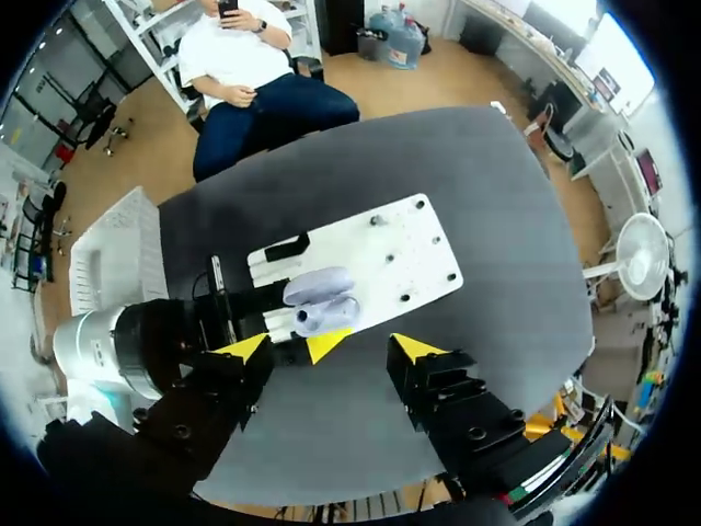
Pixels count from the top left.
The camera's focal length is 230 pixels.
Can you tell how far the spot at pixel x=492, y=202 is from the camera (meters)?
0.350 m

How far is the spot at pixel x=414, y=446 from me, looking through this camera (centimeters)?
27.0 cm

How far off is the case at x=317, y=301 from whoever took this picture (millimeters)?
154 mm

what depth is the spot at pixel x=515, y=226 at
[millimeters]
339 mm

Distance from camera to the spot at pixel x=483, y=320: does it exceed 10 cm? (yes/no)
yes

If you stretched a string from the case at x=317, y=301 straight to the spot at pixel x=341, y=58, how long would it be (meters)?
2.142 m

